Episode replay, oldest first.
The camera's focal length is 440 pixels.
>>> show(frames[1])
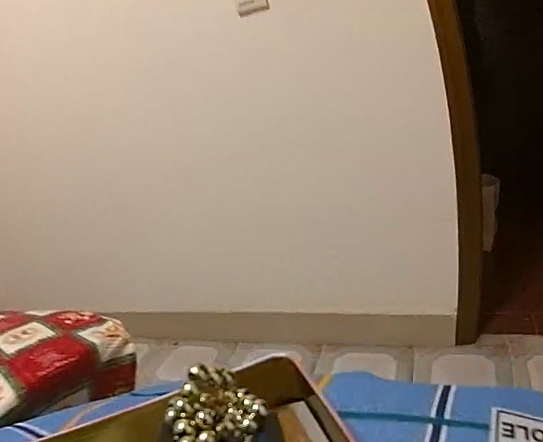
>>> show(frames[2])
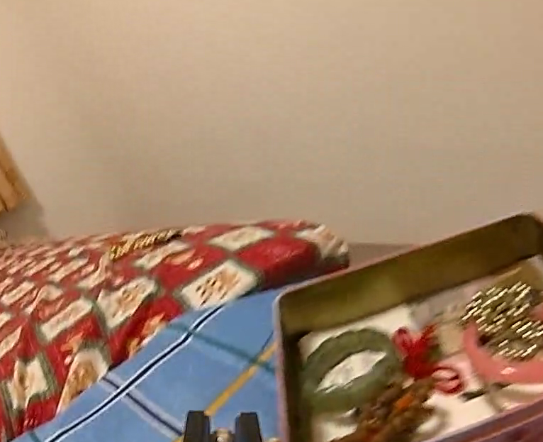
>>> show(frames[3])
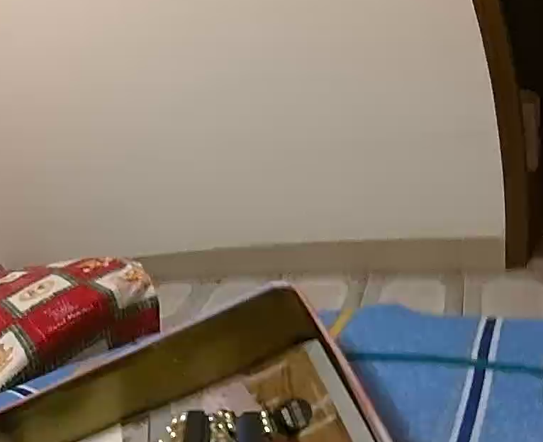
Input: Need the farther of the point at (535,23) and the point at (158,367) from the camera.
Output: point at (535,23)
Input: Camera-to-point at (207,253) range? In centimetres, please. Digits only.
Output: 154
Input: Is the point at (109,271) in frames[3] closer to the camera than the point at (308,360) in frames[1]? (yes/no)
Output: Yes
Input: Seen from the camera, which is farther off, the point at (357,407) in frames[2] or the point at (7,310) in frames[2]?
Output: point at (7,310) in frames[2]
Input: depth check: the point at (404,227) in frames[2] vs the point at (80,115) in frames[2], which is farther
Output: point at (80,115) in frames[2]
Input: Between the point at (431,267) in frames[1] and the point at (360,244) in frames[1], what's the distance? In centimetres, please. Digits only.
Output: 21
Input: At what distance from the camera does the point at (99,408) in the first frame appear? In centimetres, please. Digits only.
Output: 28
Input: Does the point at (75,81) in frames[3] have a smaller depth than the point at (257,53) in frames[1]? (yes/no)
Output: No
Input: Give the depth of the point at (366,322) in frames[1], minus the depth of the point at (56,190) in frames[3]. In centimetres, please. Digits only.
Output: -34
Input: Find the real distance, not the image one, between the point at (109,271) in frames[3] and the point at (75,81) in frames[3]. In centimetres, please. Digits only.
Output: 107
